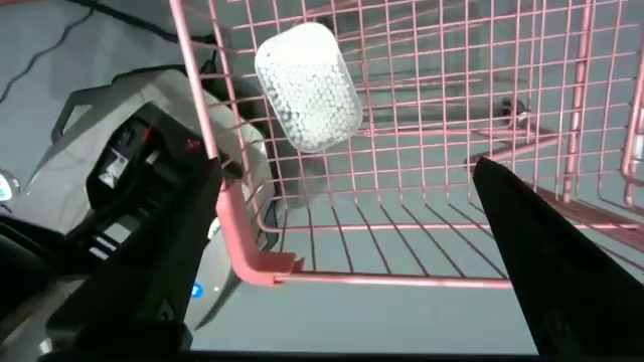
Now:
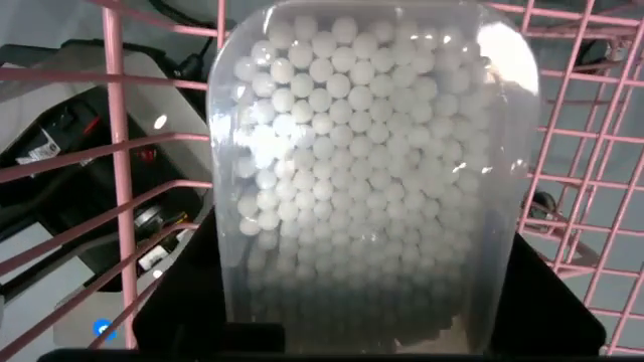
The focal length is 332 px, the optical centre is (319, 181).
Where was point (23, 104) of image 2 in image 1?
[99, 130]
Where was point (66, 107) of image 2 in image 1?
[125, 126]
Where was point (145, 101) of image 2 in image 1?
[181, 105]
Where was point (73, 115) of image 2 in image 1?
[131, 131]
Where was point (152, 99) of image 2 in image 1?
[186, 103]
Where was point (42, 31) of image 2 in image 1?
[83, 80]
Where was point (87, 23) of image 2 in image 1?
[115, 63]
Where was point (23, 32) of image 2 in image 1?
[70, 85]
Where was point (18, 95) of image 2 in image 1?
[94, 124]
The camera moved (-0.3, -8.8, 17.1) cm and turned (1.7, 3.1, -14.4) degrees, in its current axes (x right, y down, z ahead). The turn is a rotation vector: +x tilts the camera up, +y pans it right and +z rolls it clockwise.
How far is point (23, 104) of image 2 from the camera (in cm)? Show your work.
In image 1: (99, 130)
Lens distortion: small
Corrected for the turn = (99, 130) rotated by (-1.7, -3.1, 14.4) degrees = (93, 81)
Parallax in x = 93 - 23 = 70 px
Pixels from centre = 93 - 319 = -226 px
Depth = (focal length * move right - pixels from centre * move ahead) / parallax = (332 * (-0.3) - (-226) * 17.1) / 70 = (-99.6 - (-3864.6)) / 70 = 3765 / 70 = 53.8 cm
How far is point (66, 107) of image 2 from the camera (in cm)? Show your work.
In image 1: (125, 126)
Lens distortion: small
Corrected for the turn = (125, 126) rotated by (-1.7, -3.1, 14.4) degrees = (121, 84)
Parallax in x = 121 - 66 = 55 px
Pixels from centre = 121 - 319 = -198 px
Depth = (focal length * move right - pixels from centre * move ahead) / parallax = (332 * (-0.3) - (-198) * 17.1) / 55 = (-99.6 - (-3385.8)) / 55 = 3286.2 / 55 = 59.7 cm
